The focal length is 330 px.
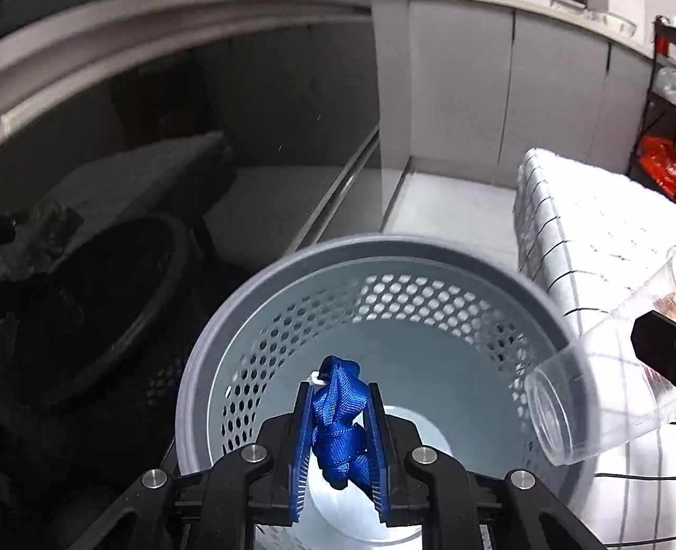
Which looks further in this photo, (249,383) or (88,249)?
(249,383)

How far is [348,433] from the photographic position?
103 millimetres

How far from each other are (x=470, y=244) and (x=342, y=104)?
2.151 ft

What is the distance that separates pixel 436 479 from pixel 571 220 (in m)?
0.370

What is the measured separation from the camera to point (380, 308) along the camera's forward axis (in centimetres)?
30.2

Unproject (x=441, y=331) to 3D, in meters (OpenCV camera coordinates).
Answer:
(0.099, 0.052, 0.295)

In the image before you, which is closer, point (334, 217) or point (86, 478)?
point (86, 478)

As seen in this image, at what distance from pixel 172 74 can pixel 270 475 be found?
0.772ft

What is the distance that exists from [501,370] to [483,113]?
108.8cm

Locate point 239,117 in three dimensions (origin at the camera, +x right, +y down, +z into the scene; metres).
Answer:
(-0.086, -0.141, 0.256)

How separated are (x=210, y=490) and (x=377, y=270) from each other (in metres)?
0.234

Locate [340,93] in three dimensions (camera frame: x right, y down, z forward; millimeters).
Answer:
(3, -284, 451)

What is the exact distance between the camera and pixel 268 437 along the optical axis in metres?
0.085

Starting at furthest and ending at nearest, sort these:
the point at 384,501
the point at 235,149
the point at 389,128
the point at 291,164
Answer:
1. the point at 389,128
2. the point at 291,164
3. the point at 235,149
4. the point at 384,501

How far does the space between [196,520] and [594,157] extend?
1418 mm

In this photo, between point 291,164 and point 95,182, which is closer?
point 95,182

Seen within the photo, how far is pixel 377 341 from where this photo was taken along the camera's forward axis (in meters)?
0.318

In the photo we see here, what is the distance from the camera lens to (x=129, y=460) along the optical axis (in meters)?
0.188

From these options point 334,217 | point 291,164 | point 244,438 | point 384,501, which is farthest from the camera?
point 334,217

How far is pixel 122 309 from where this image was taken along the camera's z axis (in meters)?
0.185

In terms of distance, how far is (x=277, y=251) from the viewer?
0.369 meters

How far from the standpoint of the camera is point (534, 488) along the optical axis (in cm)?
5.5

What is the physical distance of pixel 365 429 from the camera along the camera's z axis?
0.103m
